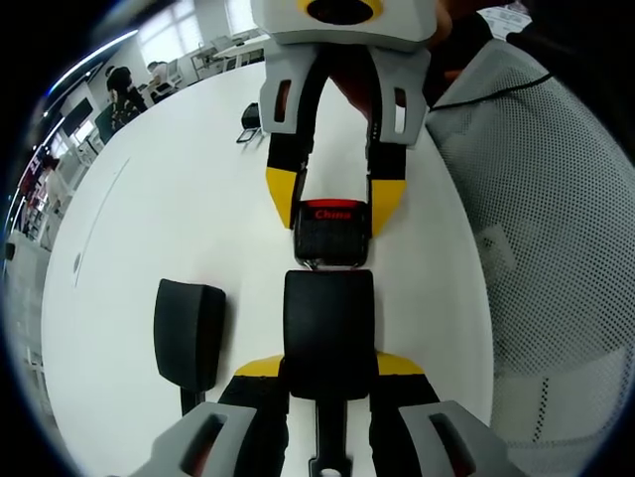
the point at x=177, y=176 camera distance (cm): 20.7
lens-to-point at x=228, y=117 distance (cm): 25.3
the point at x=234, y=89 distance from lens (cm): 31.1
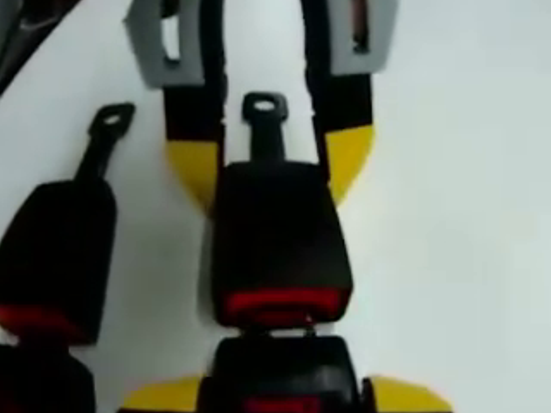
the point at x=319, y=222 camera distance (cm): 14.1
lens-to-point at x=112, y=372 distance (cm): 12.7
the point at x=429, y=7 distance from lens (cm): 39.5
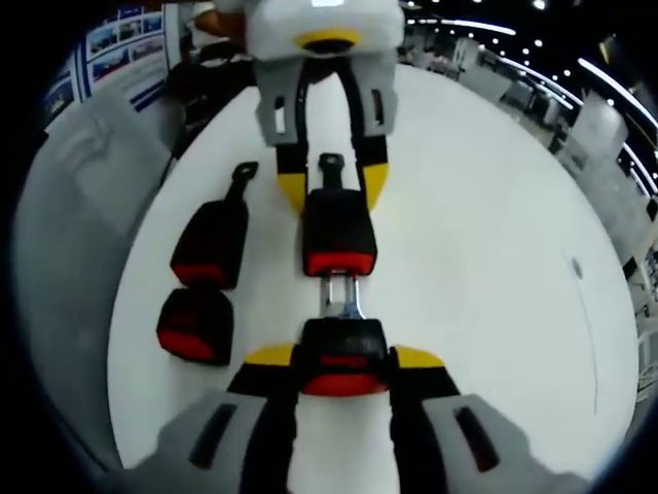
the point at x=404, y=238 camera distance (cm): 18.6
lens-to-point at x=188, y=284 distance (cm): 13.5
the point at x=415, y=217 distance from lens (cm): 20.1
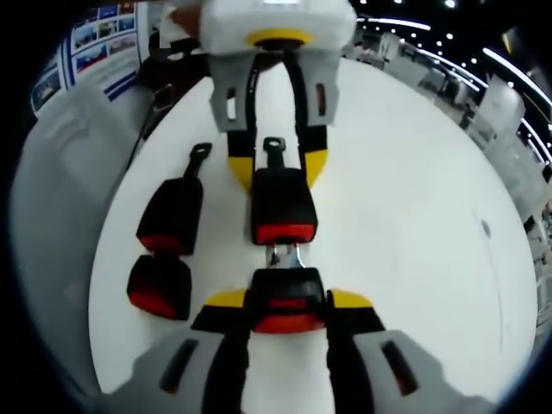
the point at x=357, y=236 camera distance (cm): 16.4
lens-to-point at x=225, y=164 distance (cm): 20.7
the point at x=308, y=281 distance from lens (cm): 11.9
